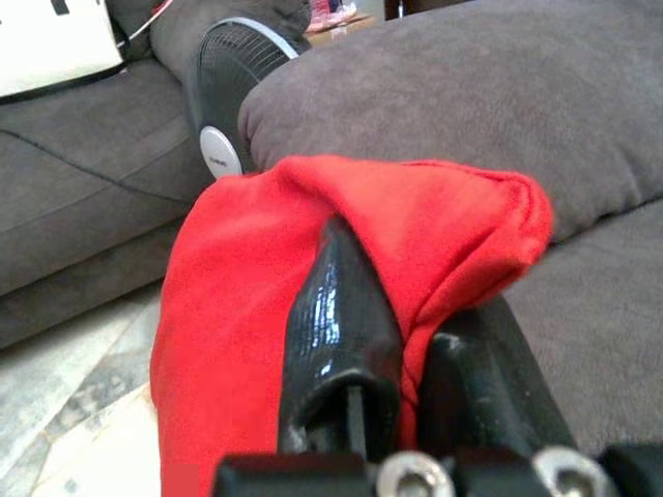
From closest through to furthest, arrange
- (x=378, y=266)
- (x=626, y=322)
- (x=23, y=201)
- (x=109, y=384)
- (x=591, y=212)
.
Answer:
(x=378, y=266) → (x=626, y=322) → (x=591, y=212) → (x=23, y=201) → (x=109, y=384)

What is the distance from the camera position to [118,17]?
3.336ft

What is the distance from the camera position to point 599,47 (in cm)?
33.4

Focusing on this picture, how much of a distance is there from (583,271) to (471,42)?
194mm

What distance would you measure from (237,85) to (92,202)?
361 mm

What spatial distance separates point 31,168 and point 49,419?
0.48m

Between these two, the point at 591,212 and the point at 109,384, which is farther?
the point at 109,384

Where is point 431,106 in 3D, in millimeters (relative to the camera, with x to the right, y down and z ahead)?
(72, -96, 298)

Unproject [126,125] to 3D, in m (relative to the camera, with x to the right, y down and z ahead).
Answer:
(-0.365, -0.209, 0.755)

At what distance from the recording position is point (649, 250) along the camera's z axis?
29.8 centimetres

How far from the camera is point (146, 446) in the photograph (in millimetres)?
741

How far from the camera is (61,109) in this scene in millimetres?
787

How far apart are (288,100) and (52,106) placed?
70.2 centimetres

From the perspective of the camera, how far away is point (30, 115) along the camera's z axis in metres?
0.78

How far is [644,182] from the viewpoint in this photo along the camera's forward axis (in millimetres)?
330

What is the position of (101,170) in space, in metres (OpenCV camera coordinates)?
(-0.401, -0.126, 0.736)

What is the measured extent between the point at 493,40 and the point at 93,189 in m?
0.69

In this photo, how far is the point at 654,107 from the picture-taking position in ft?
1.07

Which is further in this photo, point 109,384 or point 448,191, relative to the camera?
point 109,384

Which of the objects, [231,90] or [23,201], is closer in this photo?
[231,90]

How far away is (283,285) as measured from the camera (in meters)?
0.11

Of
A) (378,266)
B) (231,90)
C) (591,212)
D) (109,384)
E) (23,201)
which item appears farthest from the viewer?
(109,384)

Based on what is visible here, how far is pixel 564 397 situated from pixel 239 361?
0.722ft
